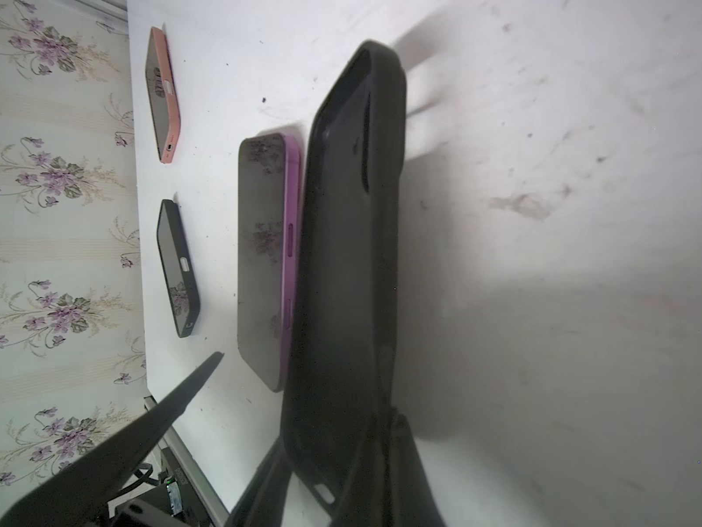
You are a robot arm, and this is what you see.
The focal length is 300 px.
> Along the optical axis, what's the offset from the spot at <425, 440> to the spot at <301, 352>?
~1.7 in
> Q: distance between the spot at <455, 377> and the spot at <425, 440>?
~1.2 in
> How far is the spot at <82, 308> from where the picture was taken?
~24.0 in
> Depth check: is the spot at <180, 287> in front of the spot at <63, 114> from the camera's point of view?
yes
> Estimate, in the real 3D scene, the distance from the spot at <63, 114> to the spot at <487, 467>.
~32.5 in
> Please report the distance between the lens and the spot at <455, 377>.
~4.0 in
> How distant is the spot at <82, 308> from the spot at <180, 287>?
~16.2 in
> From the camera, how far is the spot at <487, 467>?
~3.7 in
